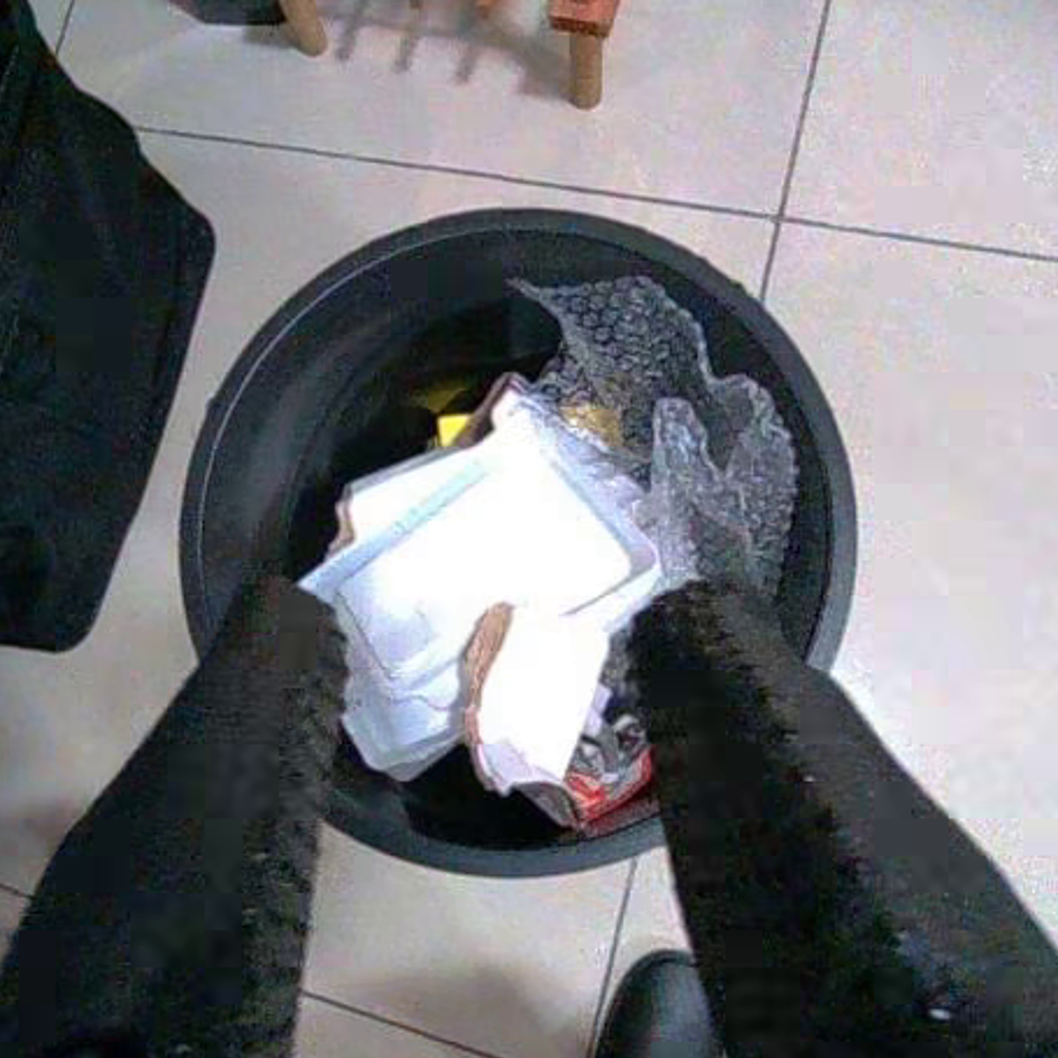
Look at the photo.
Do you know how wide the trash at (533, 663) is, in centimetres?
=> about 4.9cm
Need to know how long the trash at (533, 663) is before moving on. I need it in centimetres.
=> about 7.2cm
